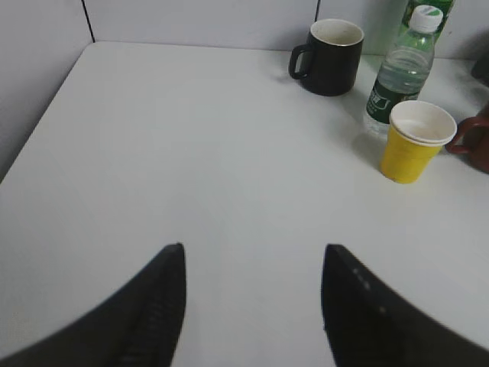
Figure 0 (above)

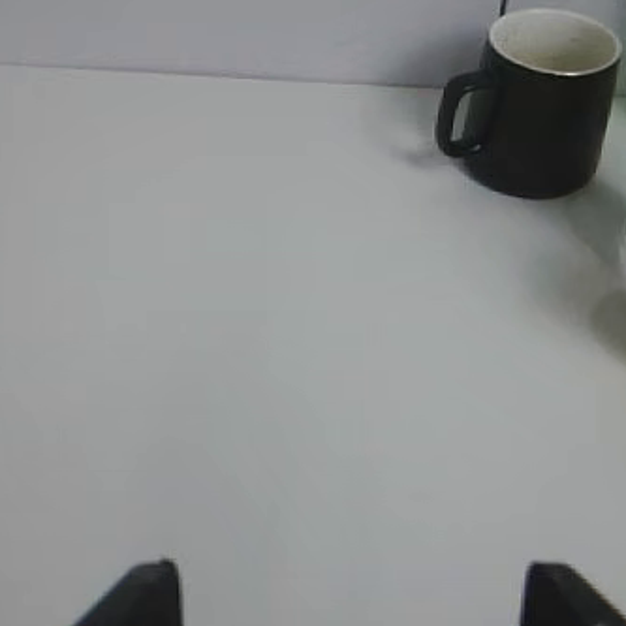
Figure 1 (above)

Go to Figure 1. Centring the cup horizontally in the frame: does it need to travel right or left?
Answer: Left
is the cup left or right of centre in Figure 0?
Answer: Right
